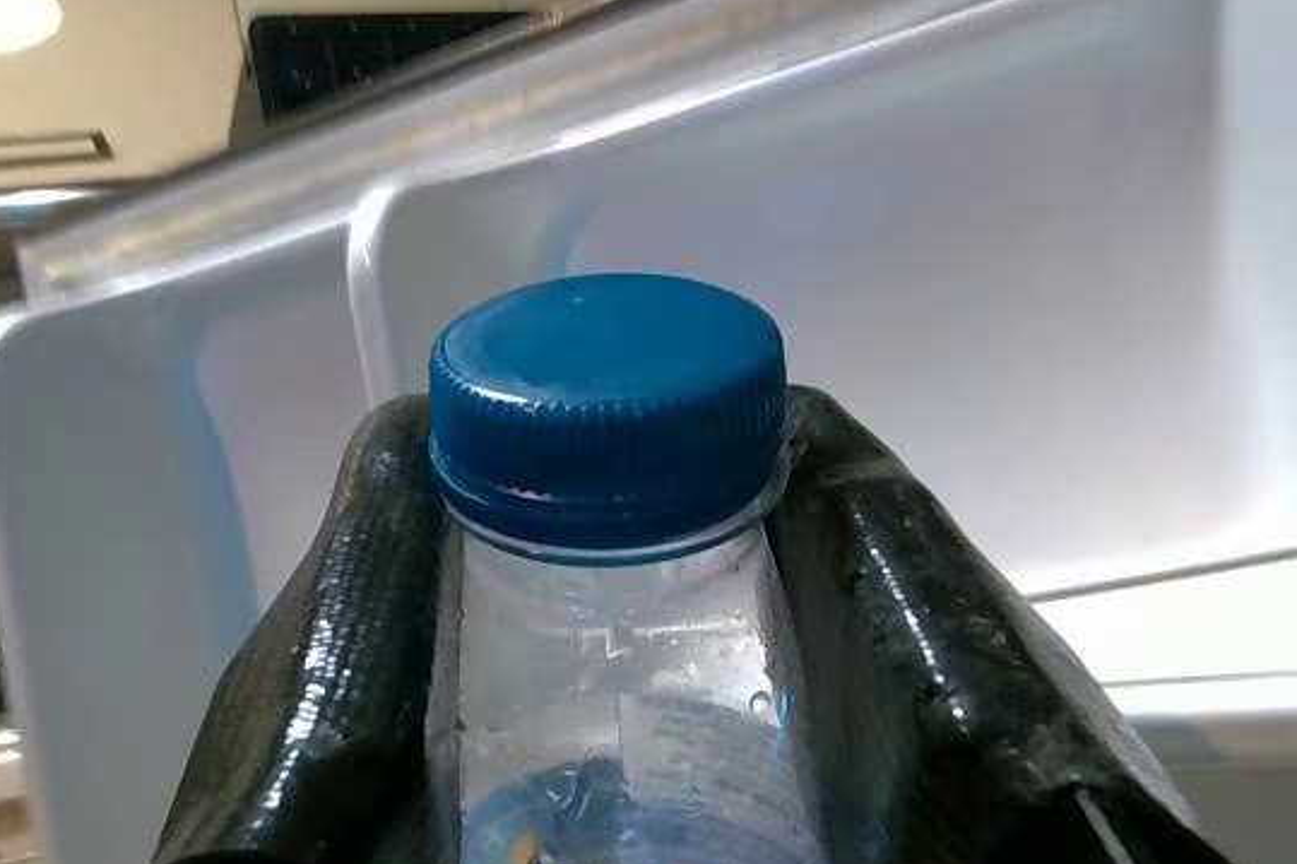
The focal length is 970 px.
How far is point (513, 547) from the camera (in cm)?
7.1
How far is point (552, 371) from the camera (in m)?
0.071
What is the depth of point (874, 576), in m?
0.065
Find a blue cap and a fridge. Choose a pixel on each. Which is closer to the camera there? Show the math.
Blue cap: at (605, 407), depth ≈ 6.6 cm
Fridge: at (973, 121), depth ≈ 22.9 cm
Comparison: 6.6 < 22.9
Answer: blue cap
